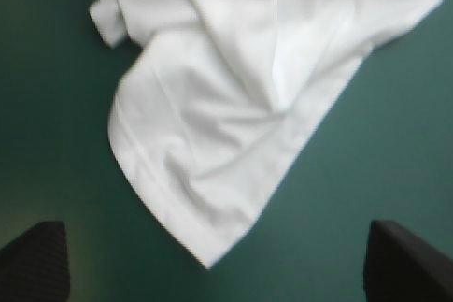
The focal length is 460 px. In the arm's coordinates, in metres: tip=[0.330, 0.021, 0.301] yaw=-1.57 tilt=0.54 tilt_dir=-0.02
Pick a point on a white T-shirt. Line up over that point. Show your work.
White T-shirt: pixel (255, 23)
Spot straight below the gripper: (215, 227)
Gap right in the image ≈ 0.036 m
Gap up in the image ≈ 0.157 m
Image right, in the arm's axes = (cos(yaw), sin(yaw)) = (cos(-1.57), sin(-1.57)) = (0.001, -1.000)
Image up, in the arm's axes = (-sin(yaw), cos(yaw)) = (1.000, 0.001)
Move = gap right · image right + gap up · image up = 0.036 · (0.001, -1.000) + 0.157 · (1.000, 0.001) = (0.157, -0.036) m
New position = tip + move = (0.330, 0.021) + (0.157, -0.036) = (0.487, -0.015) m
Length of the move = √(0.157² + (-0.036)²) = 0.161 m
Lined up already (within 0.02 m)? 0.161 ≥ 0.02, so no
